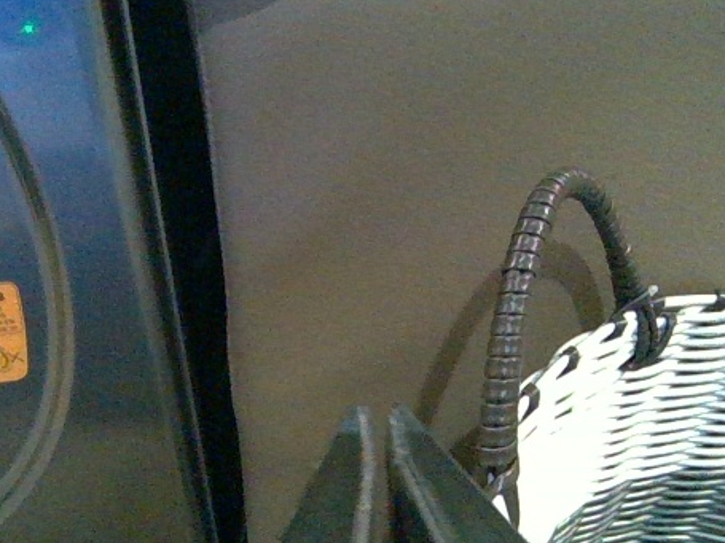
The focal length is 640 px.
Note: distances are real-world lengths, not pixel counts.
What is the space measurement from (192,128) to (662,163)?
0.21 metres

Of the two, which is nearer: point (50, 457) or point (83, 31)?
point (83, 31)

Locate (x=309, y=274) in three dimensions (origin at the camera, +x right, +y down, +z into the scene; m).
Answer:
(-0.027, 0.002, 0.315)

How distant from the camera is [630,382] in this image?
31.7cm

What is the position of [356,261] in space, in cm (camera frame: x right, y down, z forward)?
(-0.4, -0.5, 31.2)

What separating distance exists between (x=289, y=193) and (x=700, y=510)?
0.31 metres

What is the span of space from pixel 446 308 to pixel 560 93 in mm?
114

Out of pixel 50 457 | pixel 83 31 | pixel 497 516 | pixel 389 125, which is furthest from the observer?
pixel 50 457

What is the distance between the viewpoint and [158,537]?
36.8 cm

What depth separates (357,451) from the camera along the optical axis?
3.23 inches

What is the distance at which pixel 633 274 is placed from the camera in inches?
11.41

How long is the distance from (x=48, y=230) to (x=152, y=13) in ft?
0.35

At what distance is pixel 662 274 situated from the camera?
12.71 inches

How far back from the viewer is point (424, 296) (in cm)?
32.2

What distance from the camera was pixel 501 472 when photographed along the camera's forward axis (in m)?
0.20

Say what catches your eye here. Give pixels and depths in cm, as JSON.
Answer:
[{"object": "dark wrapped handle", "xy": [518, 269], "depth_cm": 20.6}, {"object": "woven basket", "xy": [692, 429], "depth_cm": 35.2}]

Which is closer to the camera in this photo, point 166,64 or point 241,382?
point 166,64

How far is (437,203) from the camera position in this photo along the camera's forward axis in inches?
11.74
